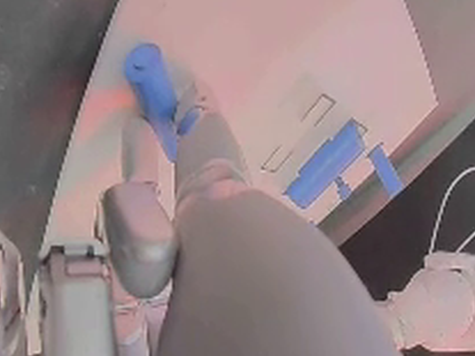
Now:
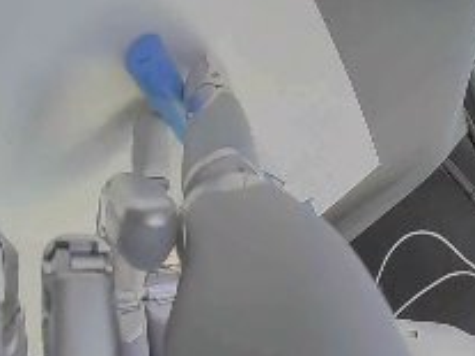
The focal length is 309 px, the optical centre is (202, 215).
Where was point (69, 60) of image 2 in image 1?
[217, 42]
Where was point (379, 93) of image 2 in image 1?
[437, 39]
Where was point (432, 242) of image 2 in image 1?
out of view
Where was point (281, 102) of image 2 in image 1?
[362, 58]
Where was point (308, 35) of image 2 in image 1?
[384, 1]
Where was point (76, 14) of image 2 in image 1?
[226, 5]
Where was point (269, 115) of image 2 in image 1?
[353, 71]
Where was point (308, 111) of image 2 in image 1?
[382, 63]
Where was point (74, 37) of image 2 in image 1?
[223, 23]
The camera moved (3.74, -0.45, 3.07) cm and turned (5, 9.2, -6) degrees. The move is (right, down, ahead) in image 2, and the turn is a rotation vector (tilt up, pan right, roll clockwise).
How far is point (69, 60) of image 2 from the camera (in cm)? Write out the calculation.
Same point in image 1: (217, 42)
Lens distortion: too large to triangulate
Depth ~ 9.6 cm
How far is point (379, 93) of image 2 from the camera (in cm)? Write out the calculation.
Same point in image 1: (437, 39)
Lens distortion: too large to triangulate
Depth ~ 21.3 cm
